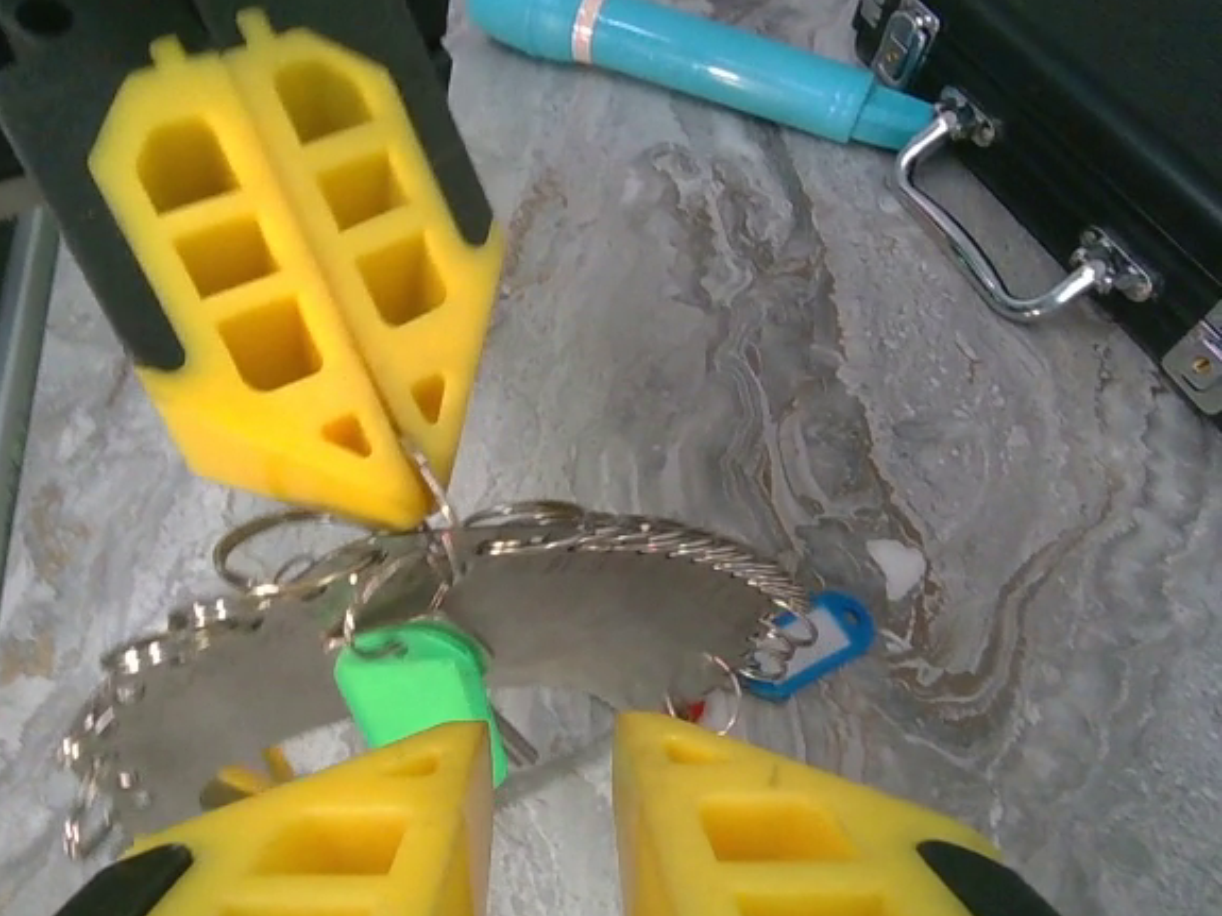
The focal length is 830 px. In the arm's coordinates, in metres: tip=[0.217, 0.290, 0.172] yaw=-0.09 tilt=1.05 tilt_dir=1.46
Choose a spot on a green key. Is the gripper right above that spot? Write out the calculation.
Green key: at (411, 681)
Spot straight below the gripper: (533, 907)
Gap right in the image ~ -0.021 m
Gap up in the image ~ 0.017 m
Image right, in the arm's axes = (cos(yaw), sin(yaw)) = (cos(-0.09), sin(-0.09)) = (0.996, -0.090)
Image up, in the arm's axes = (-sin(yaw), cos(yaw)) = (0.090, 0.996)
Move = gap right * image right + gap up * image up = -0.021 * (0.996, -0.090) + 0.017 * (0.090, 0.996) = (-0.019, 0.019) m
New position = tip + move = (0.217, 0.290) + (-0.019, 0.019) = (0.198, 0.309) m
Distance to move = sqrt((-0.019)**2 + 0.019**2) = 0.027 m
Lined up (within 0.02 m)? 0.027 >= 0.02, so no
